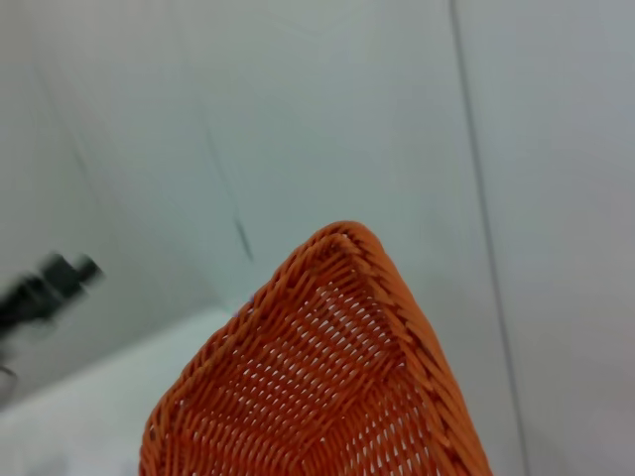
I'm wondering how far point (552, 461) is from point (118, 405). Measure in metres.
about 0.529 m
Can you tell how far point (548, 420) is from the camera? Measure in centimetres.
about 35.7 cm
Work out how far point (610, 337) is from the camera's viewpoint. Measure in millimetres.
about 296 mm
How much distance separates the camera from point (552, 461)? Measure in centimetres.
about 36.9 cm
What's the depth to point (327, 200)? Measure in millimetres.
about 474 mm
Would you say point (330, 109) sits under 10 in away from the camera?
no
